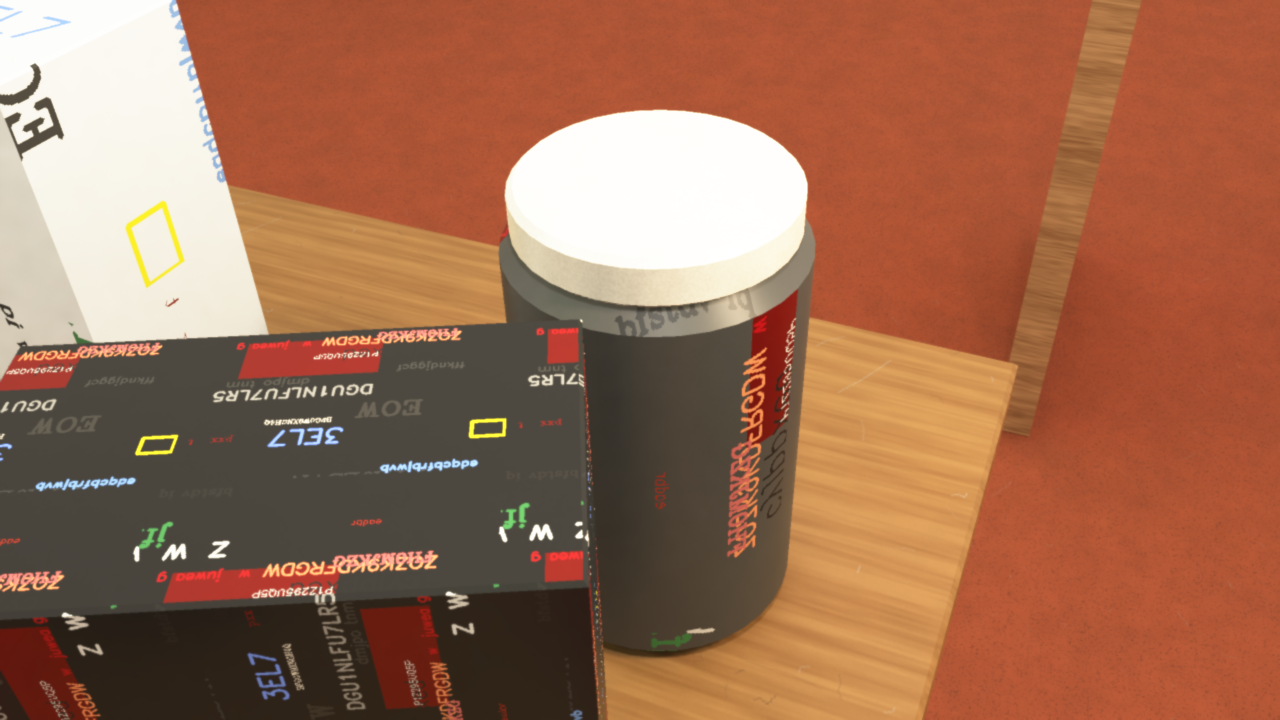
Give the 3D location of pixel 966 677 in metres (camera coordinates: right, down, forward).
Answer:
(0.309, 0.300, 1.104)

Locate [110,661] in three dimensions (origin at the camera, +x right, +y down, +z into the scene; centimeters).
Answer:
(-7.9, 4.5, 17.5)

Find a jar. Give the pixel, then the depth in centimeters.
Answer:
(675, 353), 29.2 centimeters

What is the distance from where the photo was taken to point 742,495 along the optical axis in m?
0.33

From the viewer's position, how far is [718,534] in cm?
33.9

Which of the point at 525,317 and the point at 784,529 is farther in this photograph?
the point at 784,529

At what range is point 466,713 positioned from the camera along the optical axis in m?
0.19

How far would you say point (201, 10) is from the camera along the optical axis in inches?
94.64

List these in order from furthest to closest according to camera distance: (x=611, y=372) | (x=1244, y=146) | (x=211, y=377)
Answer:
1. (x=1244, y=146)
2. (x=611, y=372)
3. (x=211, y=377)

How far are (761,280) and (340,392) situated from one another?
0.12m

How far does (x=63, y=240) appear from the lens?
0.30 m

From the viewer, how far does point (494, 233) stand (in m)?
1.72

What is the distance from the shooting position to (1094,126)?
1.11 meters

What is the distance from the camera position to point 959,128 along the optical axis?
6.382ft

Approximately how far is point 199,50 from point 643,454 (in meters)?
2.20

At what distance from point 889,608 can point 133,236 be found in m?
0.26

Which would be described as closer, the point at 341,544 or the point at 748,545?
the point at 341,544

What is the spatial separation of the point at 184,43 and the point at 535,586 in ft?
0.72
